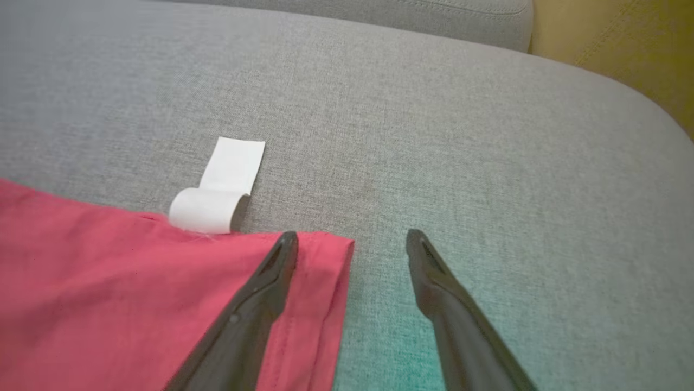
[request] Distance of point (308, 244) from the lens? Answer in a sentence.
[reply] The image puts point (308, 244) at a depth of 111 mm.
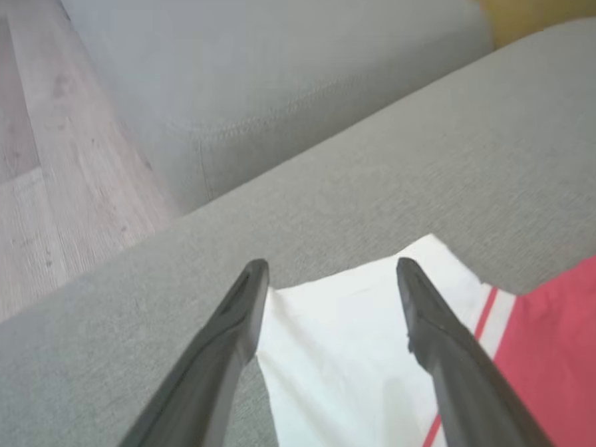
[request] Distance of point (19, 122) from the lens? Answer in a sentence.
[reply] The image puts point (19, 122) at a depth of 1033 mm.
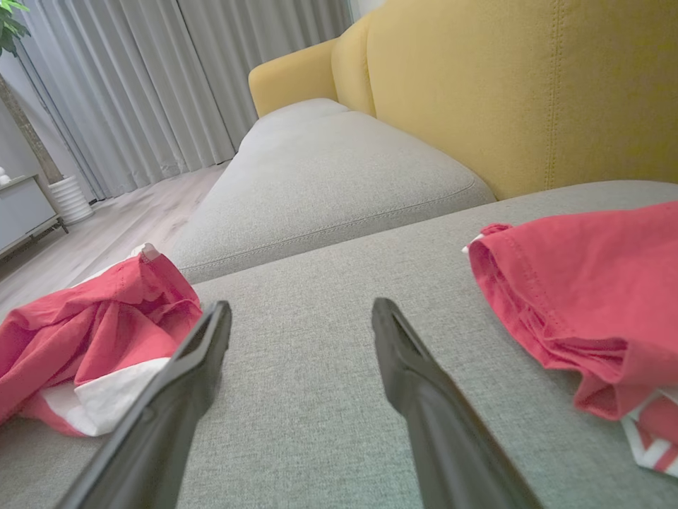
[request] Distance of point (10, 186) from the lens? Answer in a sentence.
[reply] The image puts point (10, 186) at a depth of 2085 mm.
